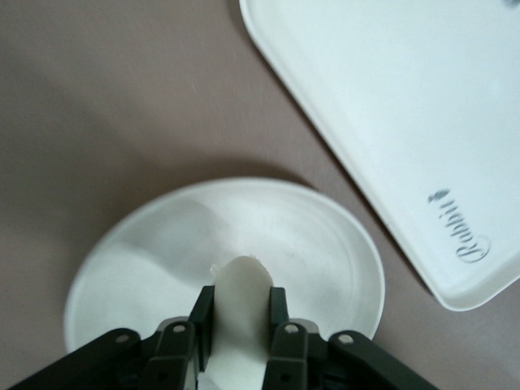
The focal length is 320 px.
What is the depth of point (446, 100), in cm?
19.8
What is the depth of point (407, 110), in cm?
19.5
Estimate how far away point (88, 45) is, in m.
0.149
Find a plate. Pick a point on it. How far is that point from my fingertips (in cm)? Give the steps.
Where the fingertips would meet: pixel (242, 317), depth ≈ 16.4 cm
Plate: pixel (143, 276), depth ≈ 18.1 cm
Ahead = object depth − fingertip depth = 18.1 − 16.4 = 1.7 cm
Right of the fingertips ≈ -5.8 cm
Down from the fingertips ≈ -1.7 cm
Straight-line distance = √(ahead² + right² + down²) = √(1.7² + (-5.8)² + (-1.7)²) = 6.3 cm
